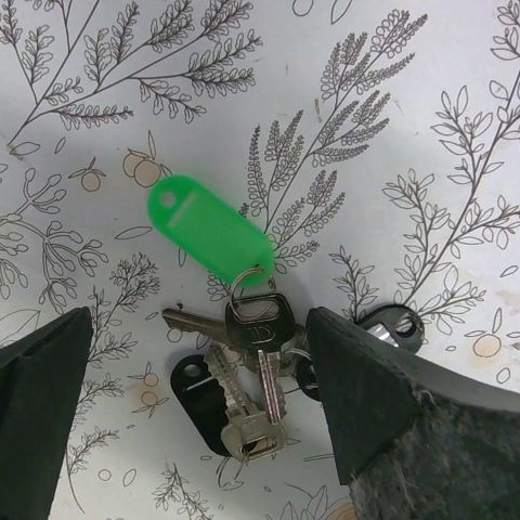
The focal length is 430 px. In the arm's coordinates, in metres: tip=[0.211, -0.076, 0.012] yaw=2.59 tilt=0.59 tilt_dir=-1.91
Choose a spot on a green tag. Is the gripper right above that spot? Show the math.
Green tag: pixel (207, 230)
Spot straight below the gripper: (203, 309)
Offset right in the picture ≈ 0.001 m
Offset up in the picture ≈ 0.030 m
Picture right, in the arm's axes = (cos(yaw), sin(yaw)) = (cos(2.59), sin(2.59)) = (-0.852, 0.524)
Picture up, in the arm's axes = (-sin(yaw), cos(yaw)) = (-0.524, -0.852)
Move = offset right × picture right + offset up × picture up = 0.001 × (-0.852, 0.524) + 0.030 × (-0.524, -0.852) = (-0.017, -0.025) m
Target = tip + move = (0.211, -0.076) + (-0.017, -0.025) = (0.194, -0.101) m
Distance to move = √((-0.017)² + (-0.025)²) = 0.030 m
Lined up (within 0.02 m)? 0.030 ≥ 0.02, so no
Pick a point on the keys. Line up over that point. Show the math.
Keys: pixel (260, 316)
Spot straight below the gripper: (203, 309)
Offset right in the picture ≈ 0.021 m
Offset up in the picture ≈ -0.001 m
Picture right, in the arm's axes = (cos(yaw), sin(yaw)) = (cos(2.59), sin(2.59)) = (-0.852, 0.524)
Picture up, in the arm's axes = (-sin(yaw), cos(yaw)) = (-0.524, -0.852)
Move = offset right × picture right + offset up × picture up = 0.021 × (-0.852, 0.524) + (-0.001) × (-0.524, -0.852) = (-0.017, 0.012) m
Target = tip + move = (0.211, -0.076) + (-0.017, 0.012) = (0.194, -0.064) m
Distance to move = √((-0.017)² + 0.012²) = 0.021 m
Lined up already (within 0.02 m)? 0.021 ≥ 0.02, so no
